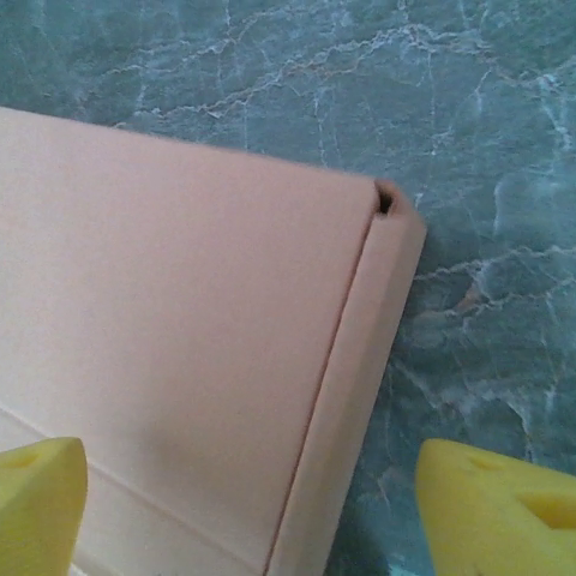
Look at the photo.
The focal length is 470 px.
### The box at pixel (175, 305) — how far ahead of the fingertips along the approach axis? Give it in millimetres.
22 mm

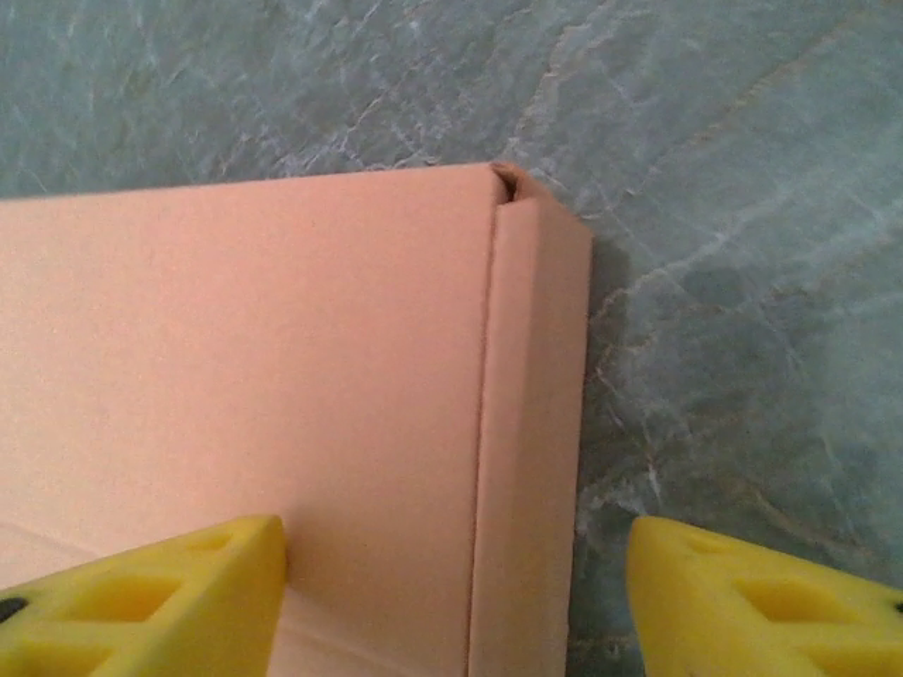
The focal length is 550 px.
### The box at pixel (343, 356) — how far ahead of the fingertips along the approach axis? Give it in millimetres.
10 mm

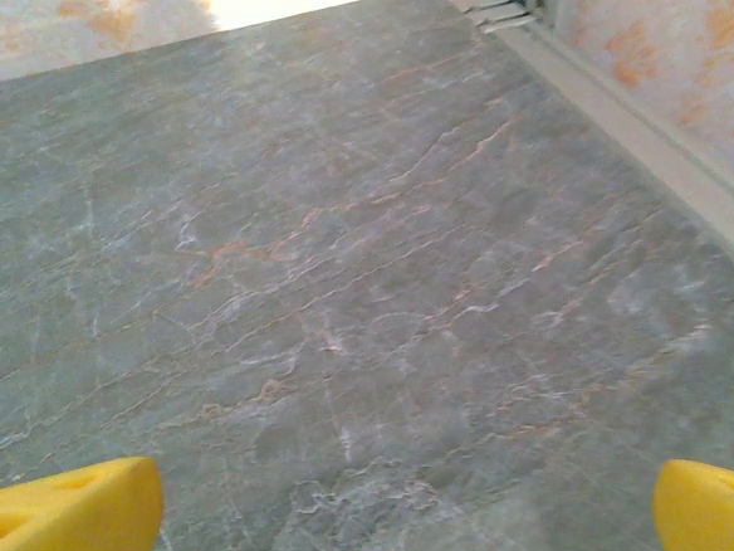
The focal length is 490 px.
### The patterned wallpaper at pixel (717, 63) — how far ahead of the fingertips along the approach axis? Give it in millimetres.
263 mm

